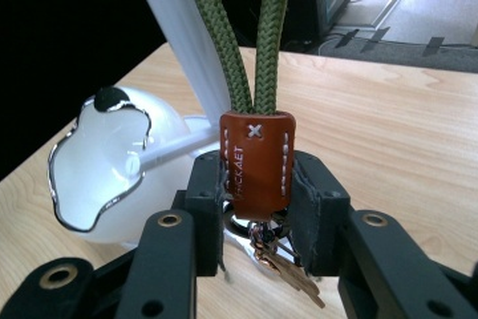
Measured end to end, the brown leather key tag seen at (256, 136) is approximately 0.032 meters.
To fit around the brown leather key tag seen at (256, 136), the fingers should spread 0.019 meters.
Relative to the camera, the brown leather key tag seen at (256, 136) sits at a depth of 0.083 meters.
